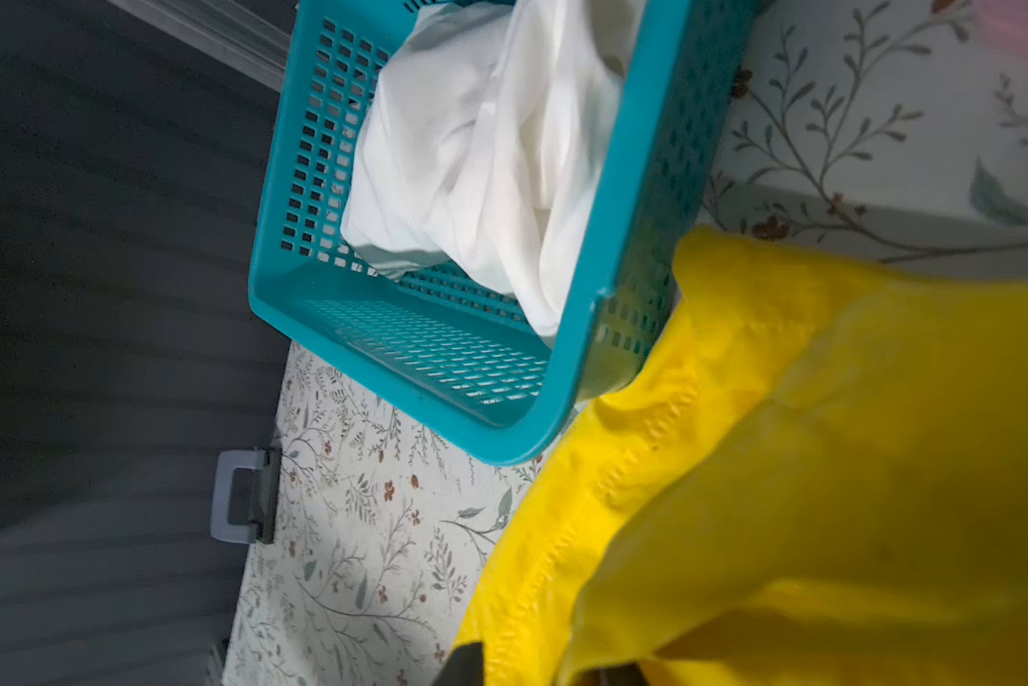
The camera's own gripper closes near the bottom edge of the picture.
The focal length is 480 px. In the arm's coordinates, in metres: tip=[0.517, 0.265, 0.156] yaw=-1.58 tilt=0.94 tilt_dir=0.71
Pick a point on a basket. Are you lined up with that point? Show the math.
Basket: pixel (652, 163)
Where the gripper would land if it went straight down: (778, 584)
Gap right in the image ≈ 0.008 m (measured in the arm's xy plane; from this camera angle, the point appears left of the landing spot)
Gap up in the image ≈ 0.119 m
Image right, in the arm's axes = (cos(yaw), sin(yaw)) = (cos(-1.58), sin(-1.58)) = (-0.009, -1.000)
Image up, in the arm's axes = (-sin(yaw), cos(yaw)) = (1.000, -0.009)
Move = gap right × image right + gap up × image up = 0.008 × (-0.009, -1.000) + 0.119 × (1.000, -0.009) = (0.119, -0.009) m
New position = tip + move = (0.517, 0.265) + (0.119, -0.009) = (0.636, 0.256) m
Length of the move = √(0.119² + (-0.009)²) = 0.119 m
Lined up (within 0.02 m)? 0.119 ≥ 0.02, so no
